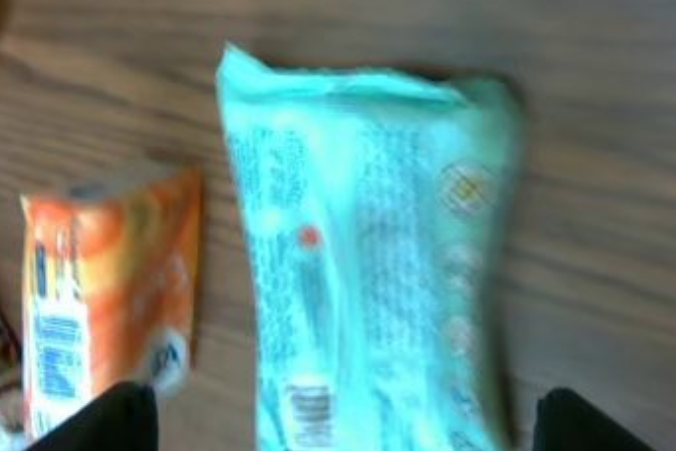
<question>from the fingertips, is the teal packet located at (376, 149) under 10 cm away
(yes/no)</question>
<answer>yes</answer>
